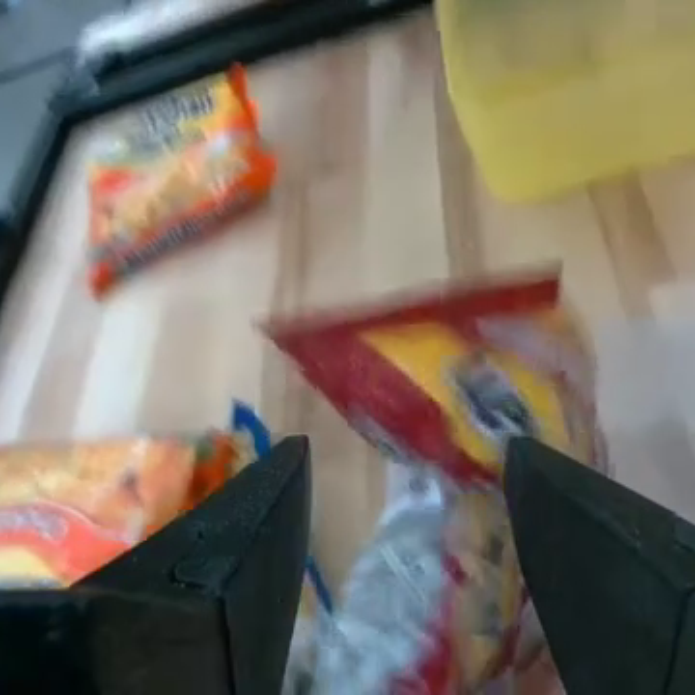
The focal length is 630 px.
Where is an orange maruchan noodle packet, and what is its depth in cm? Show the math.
Position in the image: (182, 170)
Opposite edges: (91, 218), (256, 122)
Size in the image = √((256 - 91)² + (218 - 122)²) = 191 px
Actual size ≈ 12.7 cm
Depth = focal length · actual size / size in the image = 630 · 12.7 / 191 = 41.9 cm
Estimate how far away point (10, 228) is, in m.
0.461
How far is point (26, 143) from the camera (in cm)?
254.1
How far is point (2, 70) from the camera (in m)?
3.025
